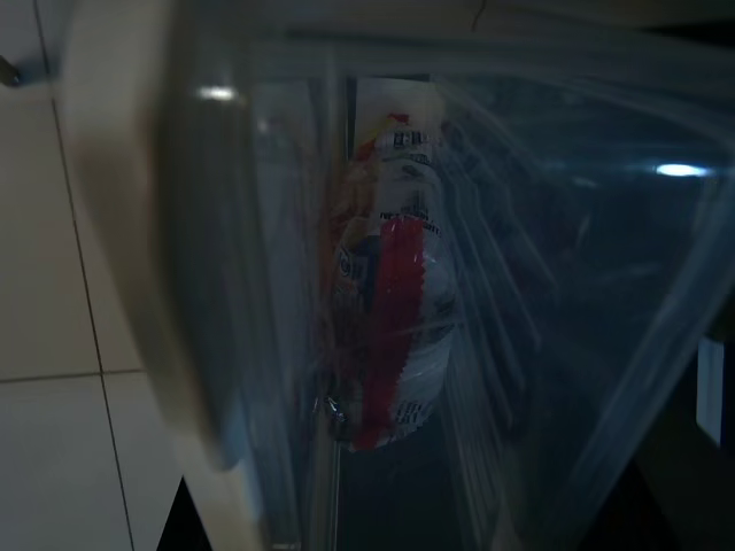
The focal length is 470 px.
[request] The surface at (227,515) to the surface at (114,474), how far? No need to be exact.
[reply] around 66 cm
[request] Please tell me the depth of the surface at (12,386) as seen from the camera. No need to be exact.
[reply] around 60 cm
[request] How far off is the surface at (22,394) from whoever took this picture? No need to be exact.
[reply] around 61 cm
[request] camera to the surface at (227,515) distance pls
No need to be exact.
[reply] around 8 cm
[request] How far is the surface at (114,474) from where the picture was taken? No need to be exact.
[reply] around 61 cm
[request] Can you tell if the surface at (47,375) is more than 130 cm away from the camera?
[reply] no
